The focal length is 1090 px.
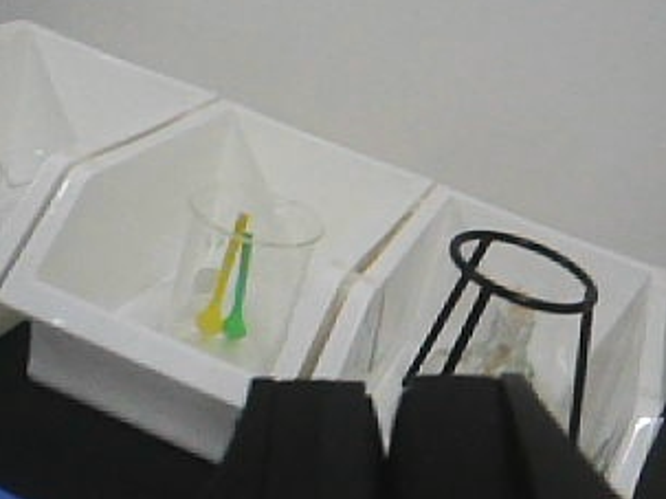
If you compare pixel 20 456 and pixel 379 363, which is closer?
pixel 20 456

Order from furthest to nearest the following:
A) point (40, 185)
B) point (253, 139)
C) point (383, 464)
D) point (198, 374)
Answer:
point (253, 139)
point (40, 185)
point (198, 374)
point (383, 464)

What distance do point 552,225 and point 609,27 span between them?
0.471 ft

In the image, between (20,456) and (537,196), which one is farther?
(537,196)

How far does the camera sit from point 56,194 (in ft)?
1.89

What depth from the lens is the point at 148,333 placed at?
1.785ft

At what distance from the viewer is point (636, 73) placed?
70.3cm

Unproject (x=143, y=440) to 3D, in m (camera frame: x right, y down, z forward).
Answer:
(-0.097, 0.098, 0.575)

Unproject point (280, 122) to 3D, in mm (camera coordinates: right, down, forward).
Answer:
(-36, -86, 737)

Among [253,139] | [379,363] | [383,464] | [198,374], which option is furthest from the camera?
[253,139]

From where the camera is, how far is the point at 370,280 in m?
0.55

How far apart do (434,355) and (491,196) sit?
197 mm

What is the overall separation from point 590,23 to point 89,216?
0.35 m

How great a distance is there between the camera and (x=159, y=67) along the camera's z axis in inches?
32.16

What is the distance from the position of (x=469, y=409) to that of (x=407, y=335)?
0.56m

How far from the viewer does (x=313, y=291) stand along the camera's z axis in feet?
1.77

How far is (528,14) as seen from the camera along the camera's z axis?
2.340 ft

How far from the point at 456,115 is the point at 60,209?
0.988 feet

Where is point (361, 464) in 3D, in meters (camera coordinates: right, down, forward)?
(0.003, 0.019, 0.099)

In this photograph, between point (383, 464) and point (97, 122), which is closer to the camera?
point (383, 464)

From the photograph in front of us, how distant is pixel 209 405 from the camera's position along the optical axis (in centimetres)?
55.2

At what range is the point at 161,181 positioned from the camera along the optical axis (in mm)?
658

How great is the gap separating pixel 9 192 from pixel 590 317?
39.5 cm
